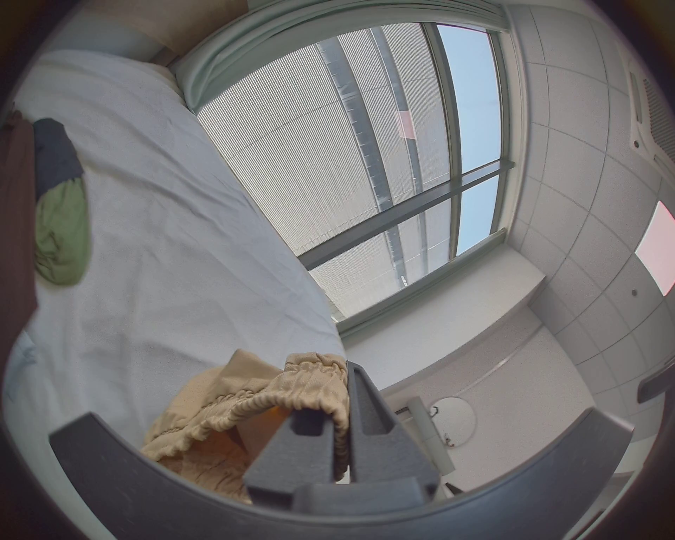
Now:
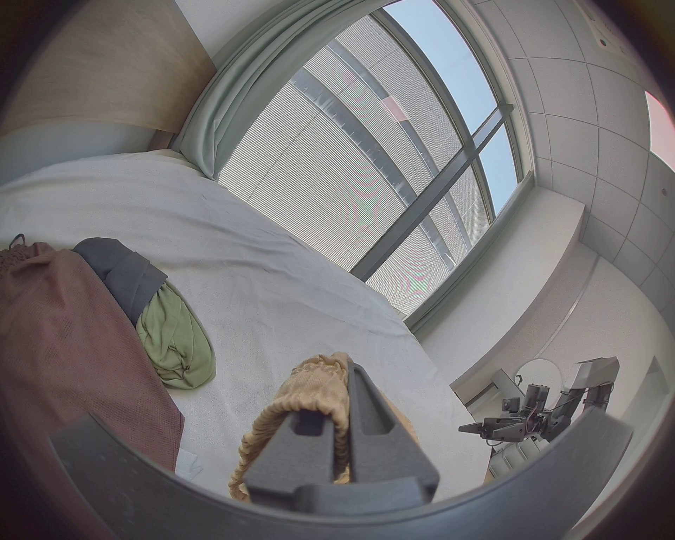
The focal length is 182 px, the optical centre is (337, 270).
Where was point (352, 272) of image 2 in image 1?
[300, 257]
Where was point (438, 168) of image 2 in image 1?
[422, 191]
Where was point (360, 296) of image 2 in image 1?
[295, 280]
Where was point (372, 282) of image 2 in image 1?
[317, 273]
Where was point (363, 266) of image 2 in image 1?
[313, 254]
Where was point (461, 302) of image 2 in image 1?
[398, 321]
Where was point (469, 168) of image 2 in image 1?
[449, 200]
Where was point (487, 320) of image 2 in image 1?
[417, 346]
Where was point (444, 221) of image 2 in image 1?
[406, 240]
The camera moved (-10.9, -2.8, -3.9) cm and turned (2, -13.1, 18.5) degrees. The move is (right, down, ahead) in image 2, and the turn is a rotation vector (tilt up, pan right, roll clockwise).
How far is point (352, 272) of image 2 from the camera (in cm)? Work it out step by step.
Match in image 1: (300, 257)
Lens distortion: small
Corrected for the turn = (300, 257) rotated by (-2, 13.1, -18.5) degrees = (340, 269)
Shift in x = 340 - 352 = -12 px
Pixels from centre = 340 - 337 = 3 px
Depth = (focal length * move right - pixels from centre * move ahead) / shift = (182 * (-10.9) - 3 * (-3.9)) / (-12) = (-1983.8 - (-11.7)) / (-12) = -1972.1 / (-12) = 164.3 cm
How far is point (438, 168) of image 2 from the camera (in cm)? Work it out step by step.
Match in image 1: (422, 191)
Lens distortion: too large to triangulate
Estimated depth: about 137.4 cm
